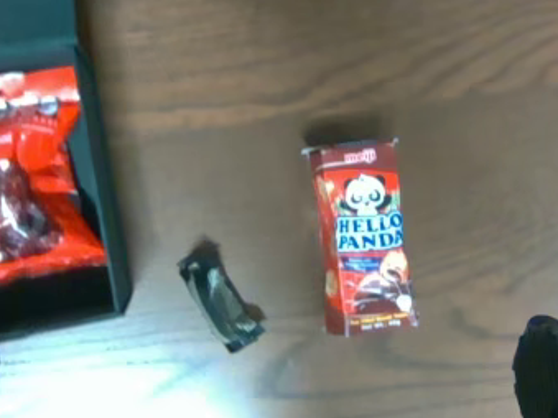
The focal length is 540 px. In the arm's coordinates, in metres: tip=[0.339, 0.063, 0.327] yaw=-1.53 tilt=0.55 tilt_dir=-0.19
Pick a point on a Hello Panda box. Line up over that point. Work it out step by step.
Hello Panda box: pixel (369, 301)
Going straight down, the gripper lands at: (195, 254)
Gap right in the picture ≈ 0.128 m
Gap up in the picture ≈ -0.032 m
Picture right, in the arm's axes = (cos(yaw), sin(yaw)) = (cos(-1.53), sin(-1.53)) = (0.041, -0.999)
Picture up, in the arm's axes = (-sin(yaw), cos(yaw)) = (0.999, 0.041)
Move = gap right · picture right + gap up · picture up = 0.128 · (0.041, -0.999) + (-0.032) · (0.999, 0.041) = (-0.027, -0.129) m
Target = tip + move = (0.339, 0.063) + (-0.027, -0.129) = (0.312, -0.066) m
Length of the move = √((-0.027)² + (-0.129)²) = 0.132 m
Lined up already (within 0.02 m)? 0.132 ≥ 0.02, so no
